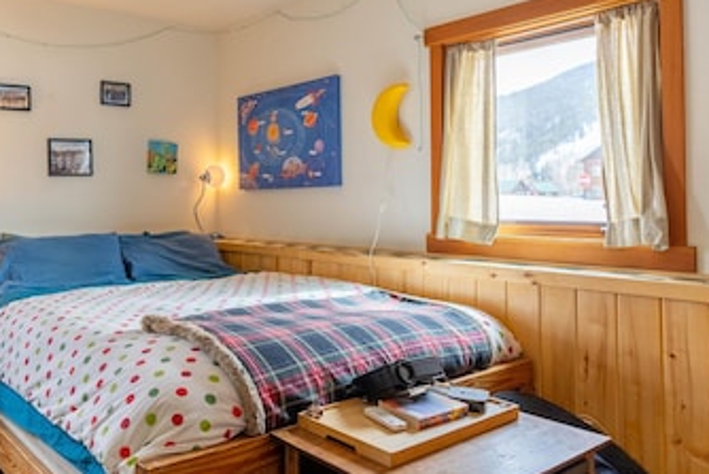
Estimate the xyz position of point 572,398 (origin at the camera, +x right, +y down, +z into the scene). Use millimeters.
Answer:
(752, 573, 2507)

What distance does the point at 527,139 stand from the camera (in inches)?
112

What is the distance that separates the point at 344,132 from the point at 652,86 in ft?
4.90

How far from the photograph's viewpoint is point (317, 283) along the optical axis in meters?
3.00

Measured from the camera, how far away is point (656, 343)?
7.58 ft

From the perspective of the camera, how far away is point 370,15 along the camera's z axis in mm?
3263

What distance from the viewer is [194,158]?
13.5 ft

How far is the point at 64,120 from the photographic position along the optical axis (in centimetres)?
343

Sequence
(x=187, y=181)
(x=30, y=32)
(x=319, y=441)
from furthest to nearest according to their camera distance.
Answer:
(x=187, y=181) > (x=30, y=32) > (x=319, y=441)

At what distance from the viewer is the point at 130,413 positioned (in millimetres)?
1501

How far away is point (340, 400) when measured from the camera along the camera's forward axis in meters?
1.84

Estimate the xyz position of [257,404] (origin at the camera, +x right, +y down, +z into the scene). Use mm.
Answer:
(-262, 437, 1641)

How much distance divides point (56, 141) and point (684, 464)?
10.7ft

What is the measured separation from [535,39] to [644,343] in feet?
4.19

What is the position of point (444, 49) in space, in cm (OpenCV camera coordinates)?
(40, -88, 298)

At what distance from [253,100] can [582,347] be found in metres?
2.41

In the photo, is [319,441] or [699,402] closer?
[319,441]

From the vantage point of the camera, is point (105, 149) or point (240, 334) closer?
point (240, 334)

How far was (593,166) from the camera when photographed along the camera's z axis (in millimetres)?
2642

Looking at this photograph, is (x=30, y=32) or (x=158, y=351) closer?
(x=158, y=351)

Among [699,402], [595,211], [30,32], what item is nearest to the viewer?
[699,402]

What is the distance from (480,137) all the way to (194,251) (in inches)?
67.1

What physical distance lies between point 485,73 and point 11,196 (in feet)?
8.45
